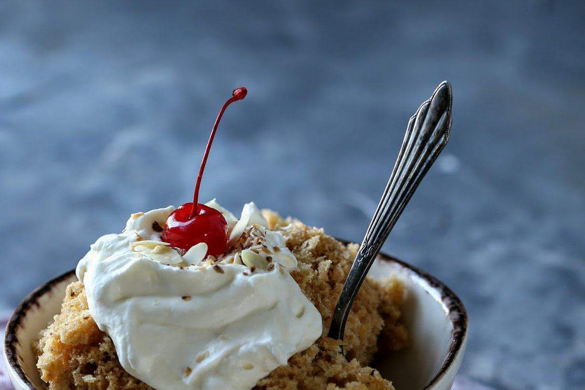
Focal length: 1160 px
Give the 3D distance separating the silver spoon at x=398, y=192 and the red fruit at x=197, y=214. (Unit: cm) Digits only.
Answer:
6.1
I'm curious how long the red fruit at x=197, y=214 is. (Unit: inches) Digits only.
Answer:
2.0
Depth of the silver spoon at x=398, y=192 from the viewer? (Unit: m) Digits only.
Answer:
0.353
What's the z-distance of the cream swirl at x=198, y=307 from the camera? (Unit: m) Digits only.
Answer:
0.323
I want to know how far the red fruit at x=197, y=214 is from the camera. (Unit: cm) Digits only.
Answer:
35.0
